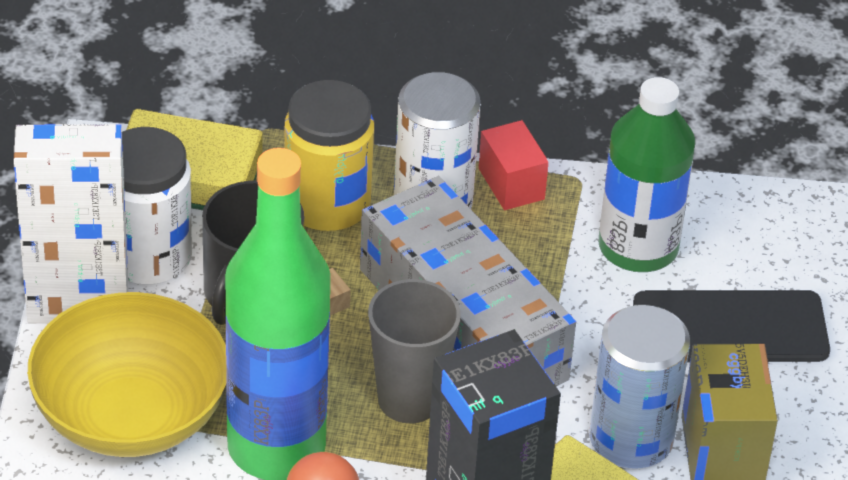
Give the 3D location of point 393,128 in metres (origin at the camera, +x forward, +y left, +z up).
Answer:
(3.754, 0.040, 0.145)

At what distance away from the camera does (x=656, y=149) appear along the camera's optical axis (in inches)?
89.73

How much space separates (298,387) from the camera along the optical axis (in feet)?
6.980

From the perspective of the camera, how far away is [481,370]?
202.5cm

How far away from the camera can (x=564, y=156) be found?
12.240 feet

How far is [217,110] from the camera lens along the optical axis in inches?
148.15

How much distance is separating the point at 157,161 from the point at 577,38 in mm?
1689

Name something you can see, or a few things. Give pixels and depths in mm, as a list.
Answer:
- box [70, 215]: 2215 mm
- bowl [128, 373]: 2262 mm

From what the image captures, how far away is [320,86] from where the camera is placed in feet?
7.684

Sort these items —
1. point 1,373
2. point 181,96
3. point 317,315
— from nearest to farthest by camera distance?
point 317,315 → point 1,373 → point 181,96

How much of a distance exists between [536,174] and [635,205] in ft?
0.371

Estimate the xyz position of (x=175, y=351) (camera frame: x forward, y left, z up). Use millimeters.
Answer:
(2263, 194, -87)

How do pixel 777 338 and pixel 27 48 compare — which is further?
pixel 27 48

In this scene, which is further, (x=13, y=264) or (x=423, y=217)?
(x=13, y=264)

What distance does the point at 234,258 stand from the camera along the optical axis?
208.4cm

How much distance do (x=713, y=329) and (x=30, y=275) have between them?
544mm

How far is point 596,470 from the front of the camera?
2182mm

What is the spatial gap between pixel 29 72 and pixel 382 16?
0.481m
